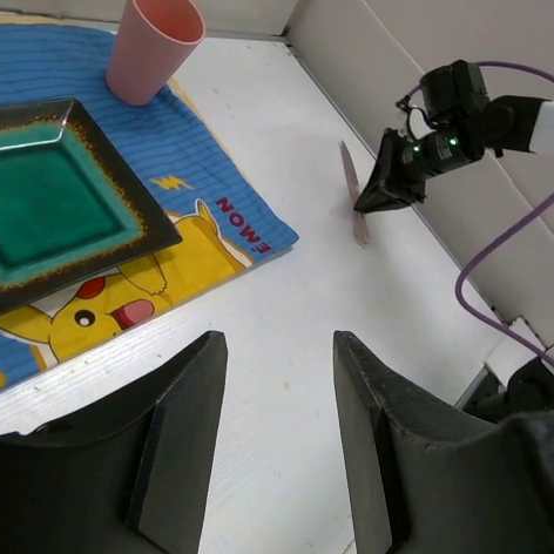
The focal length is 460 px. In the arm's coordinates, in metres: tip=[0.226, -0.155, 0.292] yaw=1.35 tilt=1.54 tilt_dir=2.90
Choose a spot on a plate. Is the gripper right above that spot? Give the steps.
Plate: pixel (34, 205)
Going straight down, the gripper lands at: (96, 502)
Gap right in the image: about -0.119 m
Gap up in the image: about 0.243 m
Image right, in the arm's axes = (cos(yaw), sin(yaw)) = (cos(1.35), sin(1.35)) = (0.219, 0.976)
Image up, in the arm's axes = (-sin(yaw), cos(yaw)) = (-0.976, 0.219)
Move = gap right * image right + gap up * image up = -0.119 * (0.219, 0.976) + 0.243 * (-0.976, 0.219) = (-0.263, -0.063) m
New position = tip + move = (0.226, -0.155) + (-0.263, -0.063) = (-0.037, -0.218) m
Distance to move = sqrt((-0.263)^2 + (-0.063)^2) = 0.270 m
Lined up (within 0.02 m)? 0.270 >= 0.02, so no
